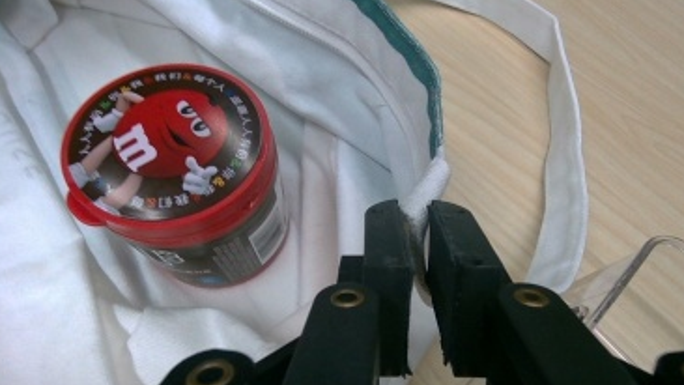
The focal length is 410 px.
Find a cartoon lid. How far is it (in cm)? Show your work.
Location: (163, 141)
Edges: (64, 142), (260, 142)
Apparent size = 260 - 64 = 196 px
Real size ≈ 6.1 cm
Distance from the camera = focal length × real size / apparent size = 410 × 6.1 / 196 = 12.8 cm
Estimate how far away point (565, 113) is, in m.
0.244
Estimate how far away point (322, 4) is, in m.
0.168
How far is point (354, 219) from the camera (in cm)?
17.1
